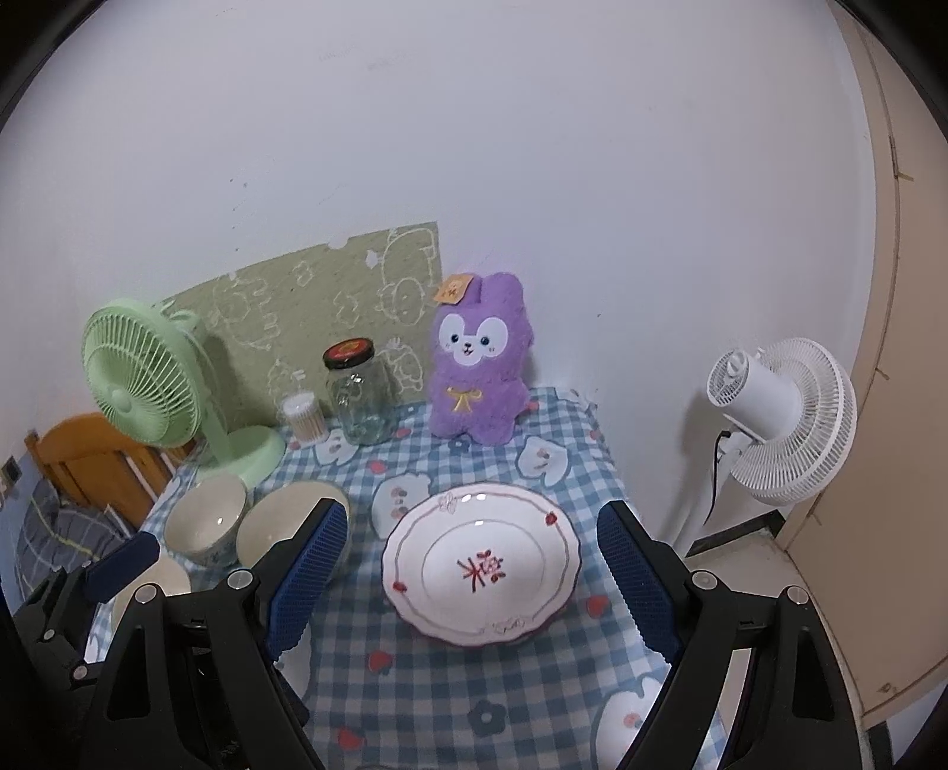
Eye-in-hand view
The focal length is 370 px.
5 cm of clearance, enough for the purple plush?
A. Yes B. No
B.
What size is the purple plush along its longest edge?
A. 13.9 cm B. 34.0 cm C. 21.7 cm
C.
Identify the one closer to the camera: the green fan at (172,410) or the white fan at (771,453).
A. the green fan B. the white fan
A.
